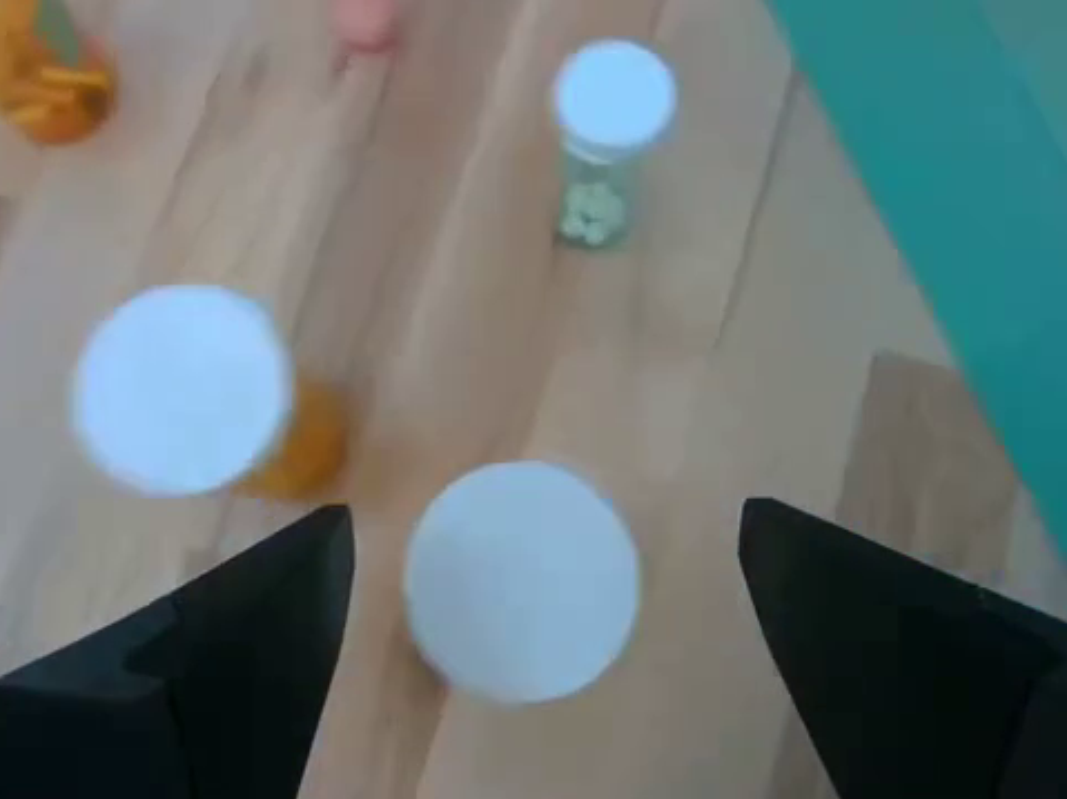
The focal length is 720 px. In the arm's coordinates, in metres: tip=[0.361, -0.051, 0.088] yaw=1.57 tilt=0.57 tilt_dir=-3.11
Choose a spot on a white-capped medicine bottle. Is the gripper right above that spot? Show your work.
White-capped medicine bottle: at (522, 577)
Spot straight below the gripper: (534, 541)
Offset right in the picture ≈ -0.002 m
Offset up in the picture ≈ -0.007 m
Picture right, in the arm's axes = (cos(yaw), sin(yaw)) = (cos(1.57), sin(1.57)) = (0.001, 1.000)
Picture up, in the arm's axes = (-sin(yaw), cos(yaw)) = (-1.000, 0.001)
Move = offset right × picture right + offset up × picture up = -0.002 × (0.001, 1.000) + (-0.007) × (-1.000, 0.001) = (0.007, -0.002) m
Goal = tip + move = (0.361, -0.051) + (0.007, -0.002) = (0.368, -0.053) m
Length of the move = √(0.007² + (-0.002)²) = 0.007 m
Lined up (within 0.02 m)? 0.007 < 0.02, so yes
